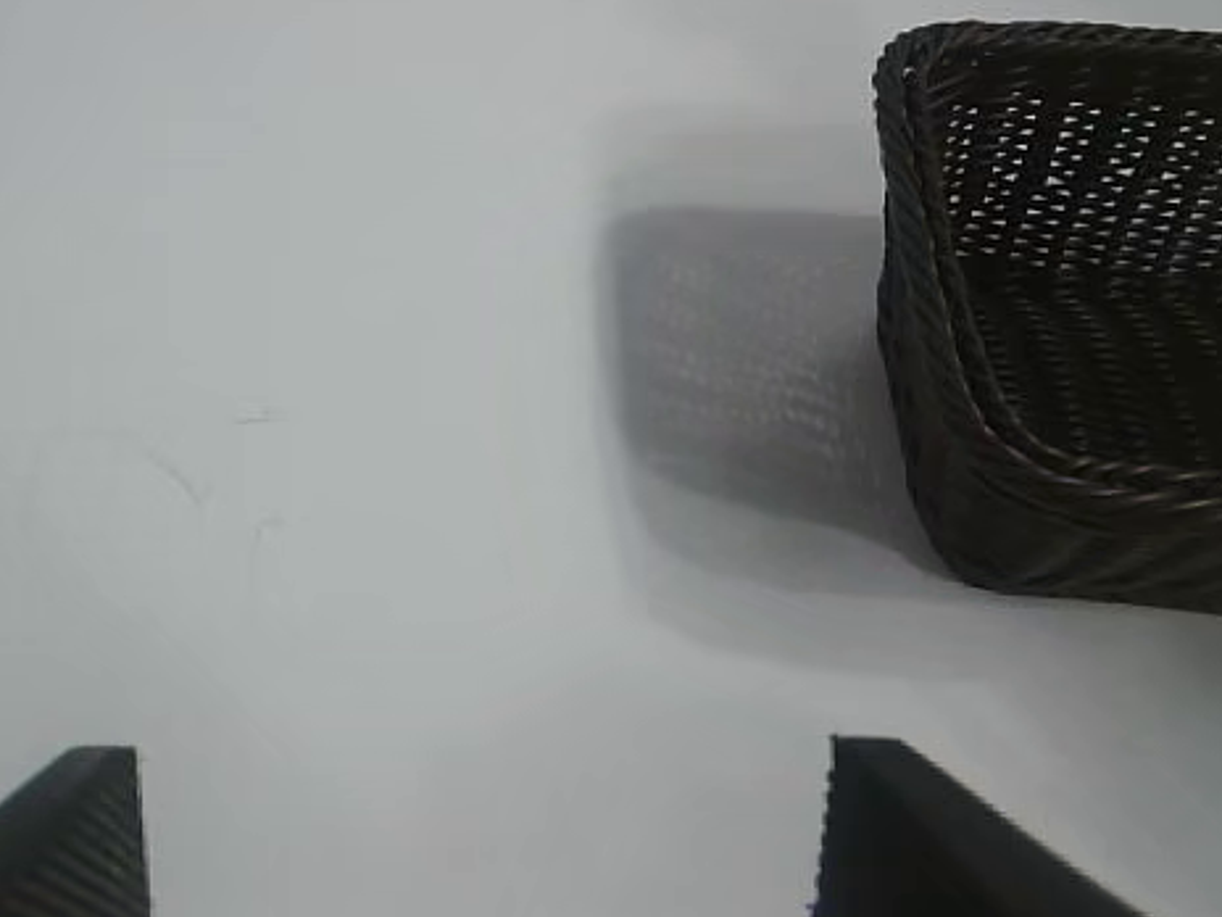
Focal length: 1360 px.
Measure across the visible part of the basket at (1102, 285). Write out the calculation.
Actual size ≈ 19.4 cm
Edge pixels: (1098, 25), (1098, 596)
Size in pixels = 596 − 25 = 571 px
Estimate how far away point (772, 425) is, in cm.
47.5
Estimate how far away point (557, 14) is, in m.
0.617
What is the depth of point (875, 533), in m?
0.448
